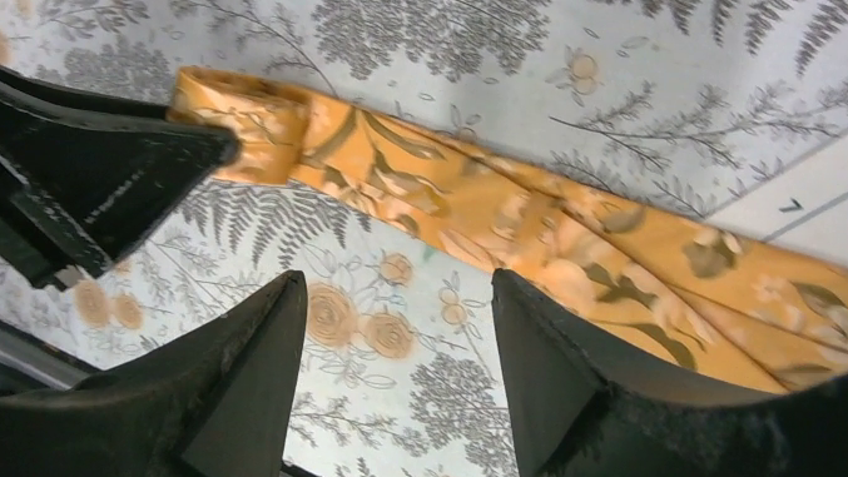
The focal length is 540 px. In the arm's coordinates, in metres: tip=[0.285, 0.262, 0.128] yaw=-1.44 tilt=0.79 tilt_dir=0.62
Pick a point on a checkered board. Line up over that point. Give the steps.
Checkered board: at (839, 210)
Going straight down, the gripper lands at: (508, 211)
Gap right in the picture ≈ 0.126 m
Gap up in the picture ≈ 0.010 m
Picture right, in the arm's axes = (cos(yaw), sin(yaw)) = (cos(-1.44), sin(-1.44)) = (0.130, -0.991)
Picture up, in the arm's axes = (-sin(yaw), cos(yaw)) = (0.991, 0.130)
Move = gap right * picture right + gap up * picture up = 0.126 * (0.130, -0.991) + 0.010 * (0.991, 0.130) = (0.026, -0.124) m
Goal = tip + move = (0.285, 0.262) + (0.026, -0.124) = (0.311, 0.138) m
Distance to move = sqrt(0.026^2 + (-0.124)^2) = 0.127 m
Lined up already (within 0.02 m)? 0.127 >= 0.02, so no
